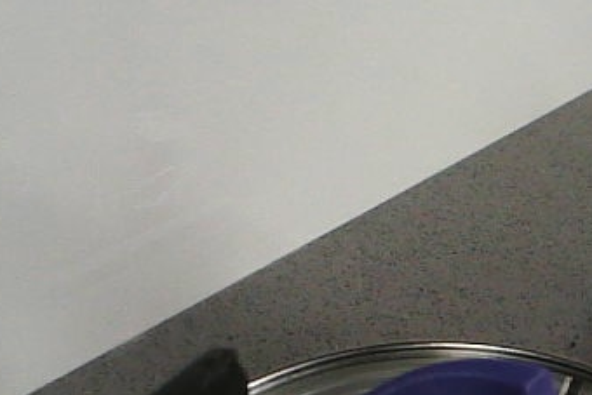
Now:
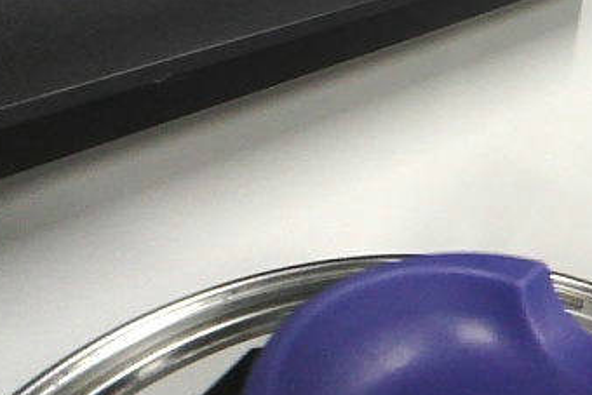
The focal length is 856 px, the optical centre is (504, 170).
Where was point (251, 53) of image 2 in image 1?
out of view
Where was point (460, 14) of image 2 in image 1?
out of view
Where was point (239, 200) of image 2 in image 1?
out of view
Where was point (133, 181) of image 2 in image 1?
out of view
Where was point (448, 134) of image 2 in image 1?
out of view
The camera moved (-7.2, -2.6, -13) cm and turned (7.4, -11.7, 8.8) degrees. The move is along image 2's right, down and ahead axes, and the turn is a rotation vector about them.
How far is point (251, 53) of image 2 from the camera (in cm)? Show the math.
Same point in image 1: out of view, so can't triangulate
Depth ≈ 29.7 cm
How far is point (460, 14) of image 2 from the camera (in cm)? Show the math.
Same point in image 1: out of view, so can't triangulate
Depth ≈ 37.4 cm
